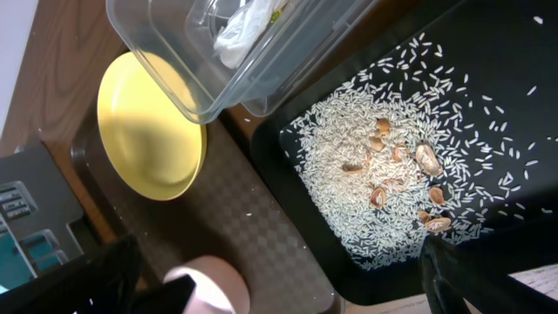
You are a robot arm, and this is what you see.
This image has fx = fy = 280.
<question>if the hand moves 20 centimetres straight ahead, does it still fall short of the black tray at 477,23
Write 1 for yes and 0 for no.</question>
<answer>0</answer>
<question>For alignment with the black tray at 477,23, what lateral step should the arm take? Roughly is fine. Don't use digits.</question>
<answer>right: fourteen centimetres</answer>
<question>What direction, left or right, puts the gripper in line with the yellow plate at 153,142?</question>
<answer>left</answer>
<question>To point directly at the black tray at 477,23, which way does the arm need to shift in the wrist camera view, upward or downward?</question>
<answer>up</answer>
